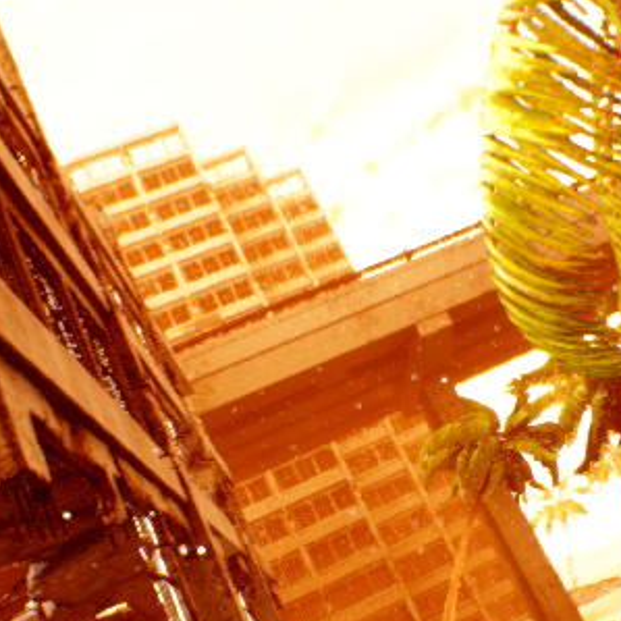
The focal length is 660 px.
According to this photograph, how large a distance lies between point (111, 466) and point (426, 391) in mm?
29522

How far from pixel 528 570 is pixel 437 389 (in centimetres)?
993

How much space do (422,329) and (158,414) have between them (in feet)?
74.9

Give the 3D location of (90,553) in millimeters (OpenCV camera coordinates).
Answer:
(-2948, 3298, 8809)

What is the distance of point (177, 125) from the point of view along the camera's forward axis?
2369 inches

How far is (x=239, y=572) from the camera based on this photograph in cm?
1181

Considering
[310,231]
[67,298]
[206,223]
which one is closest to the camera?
[67,298]

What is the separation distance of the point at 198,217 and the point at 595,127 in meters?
53.3

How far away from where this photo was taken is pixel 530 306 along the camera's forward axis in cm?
351

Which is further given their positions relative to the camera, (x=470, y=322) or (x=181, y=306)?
(x=181, y=306)

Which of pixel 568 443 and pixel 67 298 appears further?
pixel 568 443

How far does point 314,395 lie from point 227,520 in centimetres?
2126

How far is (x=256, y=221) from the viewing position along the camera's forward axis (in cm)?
6183

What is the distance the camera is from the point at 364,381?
1349 inches

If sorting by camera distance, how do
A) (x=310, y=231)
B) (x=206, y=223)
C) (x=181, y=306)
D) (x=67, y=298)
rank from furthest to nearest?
(x=310, y=231), (x=206, y=223), (x=181, y=306), (x=67, y=298)

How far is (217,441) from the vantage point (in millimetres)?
32671

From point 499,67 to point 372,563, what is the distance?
140ft

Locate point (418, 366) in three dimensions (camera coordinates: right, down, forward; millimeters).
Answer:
(5487, 2939, 33052)

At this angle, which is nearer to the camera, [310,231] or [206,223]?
[206,223]

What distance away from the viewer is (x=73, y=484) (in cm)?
727

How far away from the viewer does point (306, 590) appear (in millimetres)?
41150

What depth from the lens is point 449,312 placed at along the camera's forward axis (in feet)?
103

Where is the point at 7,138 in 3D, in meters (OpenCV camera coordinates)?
(-4.39, -2.37, 11.04)
